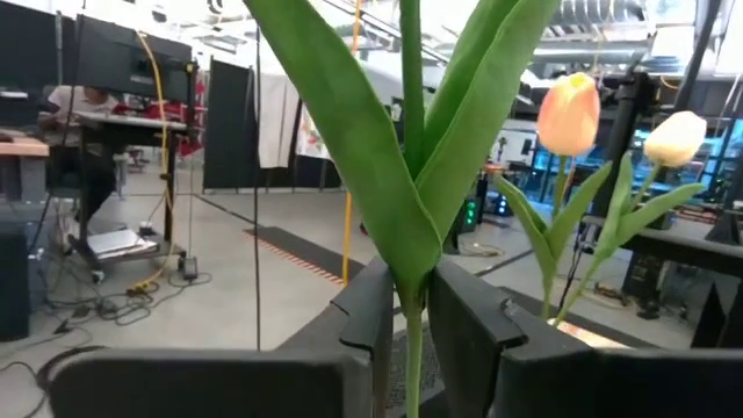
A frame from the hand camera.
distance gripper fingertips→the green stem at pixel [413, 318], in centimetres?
1.5 cm
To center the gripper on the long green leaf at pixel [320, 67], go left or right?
left
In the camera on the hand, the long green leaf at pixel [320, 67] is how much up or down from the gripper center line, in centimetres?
up by 5.7 cm
